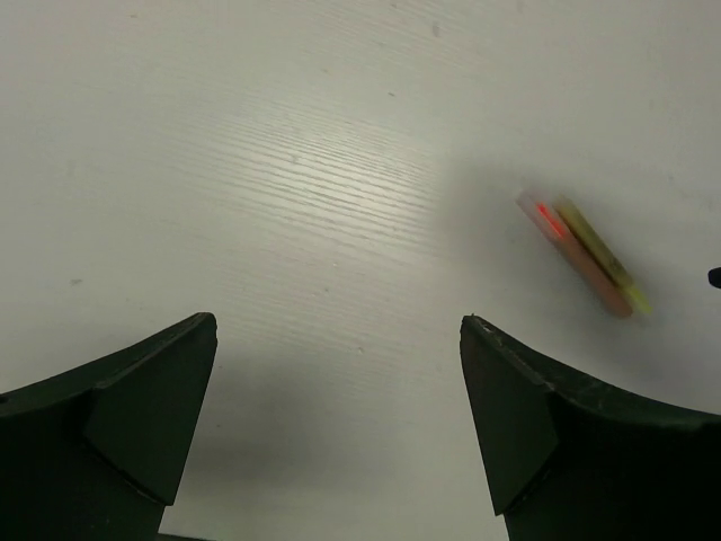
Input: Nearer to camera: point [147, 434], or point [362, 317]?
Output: point [147, 434]
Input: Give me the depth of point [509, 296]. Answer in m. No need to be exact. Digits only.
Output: 0.30
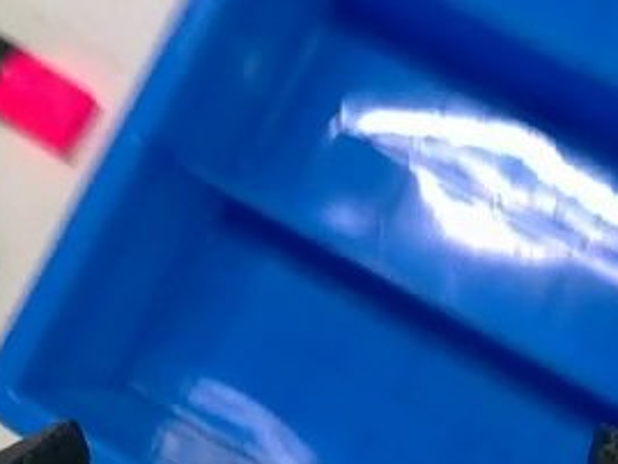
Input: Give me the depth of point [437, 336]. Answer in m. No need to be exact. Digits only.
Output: 0.32
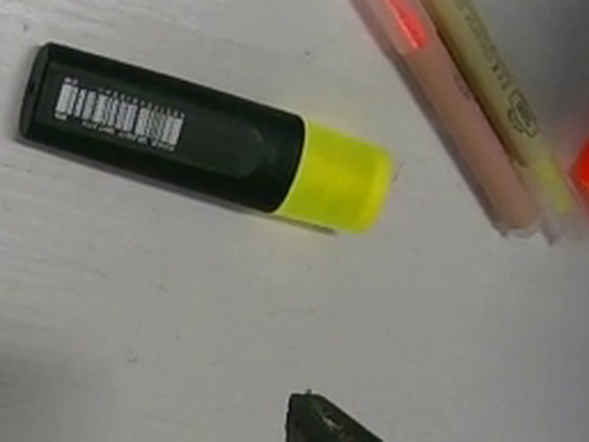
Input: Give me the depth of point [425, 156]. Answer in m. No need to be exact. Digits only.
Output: 0.29
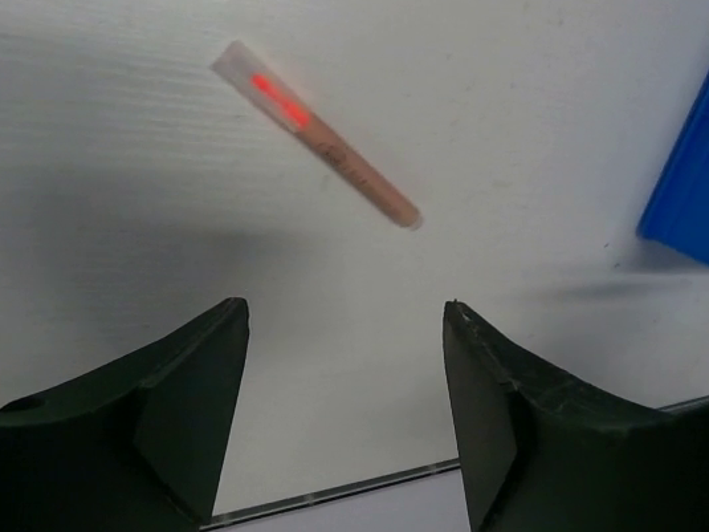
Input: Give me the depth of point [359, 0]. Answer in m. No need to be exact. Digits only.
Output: 0.20
